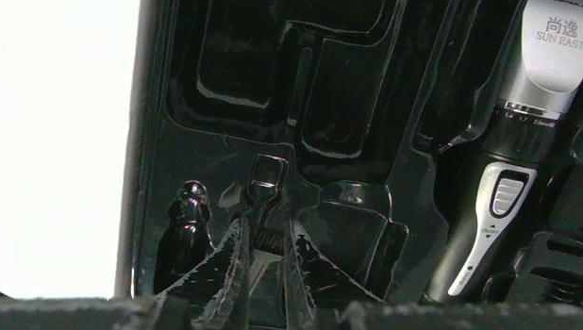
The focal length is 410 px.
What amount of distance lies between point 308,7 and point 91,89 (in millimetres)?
121

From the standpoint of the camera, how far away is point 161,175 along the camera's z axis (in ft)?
0.56

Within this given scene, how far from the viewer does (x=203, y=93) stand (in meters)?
0.17

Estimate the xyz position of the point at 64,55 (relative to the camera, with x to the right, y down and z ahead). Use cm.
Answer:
(-11.5, -5.6, 20.1)

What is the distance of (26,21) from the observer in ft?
0.64

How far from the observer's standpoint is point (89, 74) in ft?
0.67

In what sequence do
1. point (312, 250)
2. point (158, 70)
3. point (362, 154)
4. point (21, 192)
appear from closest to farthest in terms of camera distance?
point (312, 250) → point (158, 70) → point (362, 154) → point (21, 192)

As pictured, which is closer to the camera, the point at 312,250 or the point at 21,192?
the point at 312,250

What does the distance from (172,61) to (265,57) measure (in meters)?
0.04

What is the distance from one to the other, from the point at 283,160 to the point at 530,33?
0.12 meters

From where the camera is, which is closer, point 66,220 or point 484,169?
point 484,169

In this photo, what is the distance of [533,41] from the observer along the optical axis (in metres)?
0.17

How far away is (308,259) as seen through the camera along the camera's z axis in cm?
10.1

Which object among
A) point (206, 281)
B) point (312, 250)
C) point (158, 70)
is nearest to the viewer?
point (206, 281)

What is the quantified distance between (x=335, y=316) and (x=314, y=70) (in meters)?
0.14

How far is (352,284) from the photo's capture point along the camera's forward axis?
0.09 meters

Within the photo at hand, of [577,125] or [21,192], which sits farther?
[21,192]

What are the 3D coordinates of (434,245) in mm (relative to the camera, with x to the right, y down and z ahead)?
(67, 38, 192)

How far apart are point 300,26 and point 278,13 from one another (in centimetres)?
1.0

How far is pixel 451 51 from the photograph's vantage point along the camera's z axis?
167mm

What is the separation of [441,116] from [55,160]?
200 mm

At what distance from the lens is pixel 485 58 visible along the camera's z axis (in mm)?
170

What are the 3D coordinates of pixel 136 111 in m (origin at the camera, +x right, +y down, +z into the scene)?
(-0.061, -0.021, 0.157)
